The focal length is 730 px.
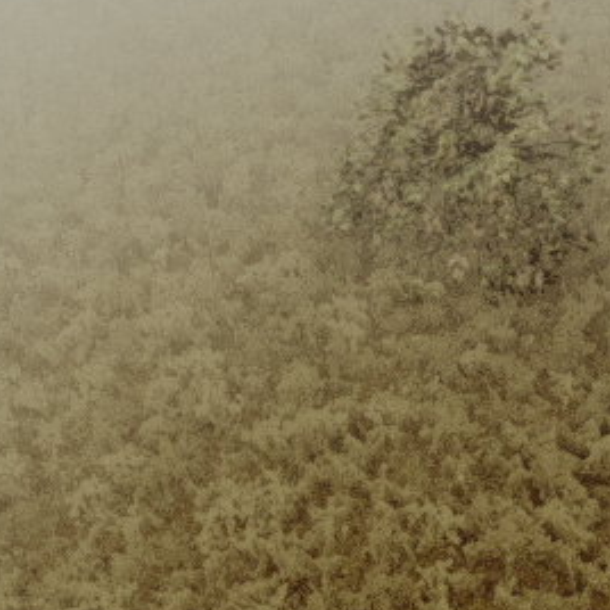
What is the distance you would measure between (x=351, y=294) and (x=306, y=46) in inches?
314

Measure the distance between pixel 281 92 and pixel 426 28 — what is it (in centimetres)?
452

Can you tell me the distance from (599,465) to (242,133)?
8881 millimetres

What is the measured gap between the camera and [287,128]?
13.3m

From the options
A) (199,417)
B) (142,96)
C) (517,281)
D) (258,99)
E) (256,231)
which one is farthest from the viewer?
(142,96)

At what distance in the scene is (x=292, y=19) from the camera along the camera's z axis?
17777mm

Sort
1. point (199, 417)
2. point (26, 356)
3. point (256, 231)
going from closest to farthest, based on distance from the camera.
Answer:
point (199, 417)
point (26, 356)
point (256, 231)

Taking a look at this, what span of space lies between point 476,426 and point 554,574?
5.04 feet

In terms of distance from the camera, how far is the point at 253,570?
748cm

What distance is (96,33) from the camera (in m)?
18.1

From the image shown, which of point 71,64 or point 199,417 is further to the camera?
point 71,64

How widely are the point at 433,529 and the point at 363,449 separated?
3.43 feet

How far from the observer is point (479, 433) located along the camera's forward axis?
7849 millimetres

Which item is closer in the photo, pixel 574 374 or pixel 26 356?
pixel 574 374

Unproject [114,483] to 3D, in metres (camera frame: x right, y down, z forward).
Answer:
(-2.19, 2.02, 8.28)

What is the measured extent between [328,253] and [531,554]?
4750 mm

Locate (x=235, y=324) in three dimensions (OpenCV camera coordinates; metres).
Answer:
(-0.99, 0.25, 10.08)

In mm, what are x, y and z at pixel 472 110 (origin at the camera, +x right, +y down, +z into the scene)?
(1962, -2326, 8695)

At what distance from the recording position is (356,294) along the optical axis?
10146 mm

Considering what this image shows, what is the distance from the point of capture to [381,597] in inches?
257

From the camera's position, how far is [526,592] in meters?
6.77

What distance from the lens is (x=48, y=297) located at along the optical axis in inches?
440
